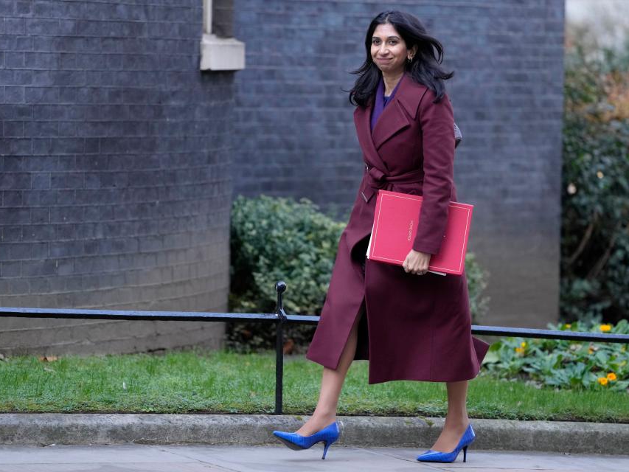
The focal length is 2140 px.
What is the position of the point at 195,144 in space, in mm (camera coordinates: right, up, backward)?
(-881, 677, -15799)

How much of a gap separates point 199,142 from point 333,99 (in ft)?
14.1

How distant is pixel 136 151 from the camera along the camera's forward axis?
14899mm

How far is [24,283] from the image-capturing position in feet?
46.2

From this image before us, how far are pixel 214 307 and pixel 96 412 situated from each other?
660cm

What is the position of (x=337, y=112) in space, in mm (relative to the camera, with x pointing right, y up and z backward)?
(215, 1161, -20129)

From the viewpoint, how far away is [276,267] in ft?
57.5

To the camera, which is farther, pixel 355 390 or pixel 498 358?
pixel 498 358

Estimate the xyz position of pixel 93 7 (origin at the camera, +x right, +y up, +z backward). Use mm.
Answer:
(-1472, 1523, -14256)

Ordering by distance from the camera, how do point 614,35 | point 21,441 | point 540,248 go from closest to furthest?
1. point 21,441
2. point 540,248
3. point 614,35

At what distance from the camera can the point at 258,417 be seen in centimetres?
1027

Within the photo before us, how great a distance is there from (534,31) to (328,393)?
12.4m

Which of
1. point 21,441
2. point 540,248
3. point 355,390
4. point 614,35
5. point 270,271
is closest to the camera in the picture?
point 21,441

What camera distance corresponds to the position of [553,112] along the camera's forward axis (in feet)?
71.5

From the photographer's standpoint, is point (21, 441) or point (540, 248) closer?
point (21, 441)

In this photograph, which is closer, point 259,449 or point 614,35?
point 259,449

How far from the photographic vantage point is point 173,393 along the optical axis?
10905mm

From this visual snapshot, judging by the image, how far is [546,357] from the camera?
45.7ft

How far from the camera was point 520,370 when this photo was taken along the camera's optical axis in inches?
560

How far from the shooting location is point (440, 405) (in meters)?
11.1

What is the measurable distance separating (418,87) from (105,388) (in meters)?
2.70

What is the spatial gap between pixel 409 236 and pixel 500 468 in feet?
4.28

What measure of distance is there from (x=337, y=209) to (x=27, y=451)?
11.0m
